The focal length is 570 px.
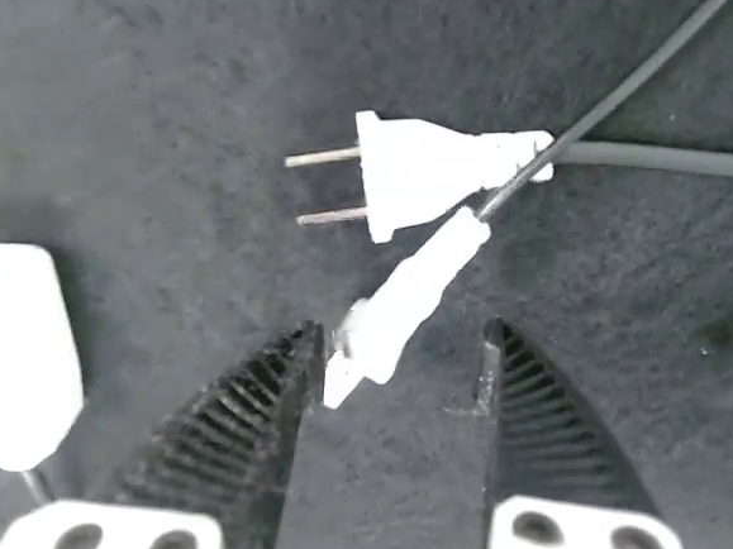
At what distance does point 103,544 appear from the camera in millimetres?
73

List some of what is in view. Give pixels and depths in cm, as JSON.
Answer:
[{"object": "white outlet socket", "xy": [14, 359], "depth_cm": 13.7}, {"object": "white two-prong plug", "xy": [432, 170], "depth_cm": 12.5}]

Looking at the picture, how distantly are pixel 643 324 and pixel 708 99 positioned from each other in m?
0.06

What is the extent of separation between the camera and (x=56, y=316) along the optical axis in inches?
5.51

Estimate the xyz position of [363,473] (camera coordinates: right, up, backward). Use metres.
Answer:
(-0.001, -0.060, -0.175)

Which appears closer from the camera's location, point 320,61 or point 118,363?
point 320,61

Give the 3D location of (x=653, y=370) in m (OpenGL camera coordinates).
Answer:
(0.074, -0.025, -0.149)

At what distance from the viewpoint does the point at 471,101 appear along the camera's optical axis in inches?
4.65

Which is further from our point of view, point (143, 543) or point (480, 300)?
point (480, 300)

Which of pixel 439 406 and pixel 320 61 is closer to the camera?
pixel 320 61

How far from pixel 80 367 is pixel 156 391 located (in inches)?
0.83

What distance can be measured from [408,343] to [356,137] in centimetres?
5.6

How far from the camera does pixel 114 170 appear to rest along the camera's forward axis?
0.427ft

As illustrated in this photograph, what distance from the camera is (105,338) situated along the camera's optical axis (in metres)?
0.15

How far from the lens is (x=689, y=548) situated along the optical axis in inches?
7.23

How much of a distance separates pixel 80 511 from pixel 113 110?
0.08 meters

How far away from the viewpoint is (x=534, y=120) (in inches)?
4.69

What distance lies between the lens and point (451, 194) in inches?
5.00
